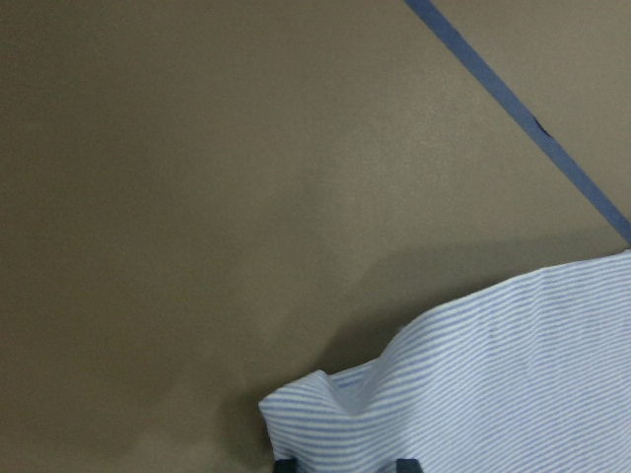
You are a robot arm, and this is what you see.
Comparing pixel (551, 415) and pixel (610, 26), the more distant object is pixel (610, 26).
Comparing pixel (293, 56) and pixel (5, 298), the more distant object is pixel (293, 56).
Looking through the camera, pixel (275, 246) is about 16.6 cm away.
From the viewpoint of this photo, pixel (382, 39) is 18.5 cm away.
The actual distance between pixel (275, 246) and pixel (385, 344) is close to 6.0 cm.
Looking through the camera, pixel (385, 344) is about 18.3 cm away.
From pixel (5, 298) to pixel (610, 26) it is 29.5 cm.
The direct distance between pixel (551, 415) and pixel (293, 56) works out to 18.9 cm.
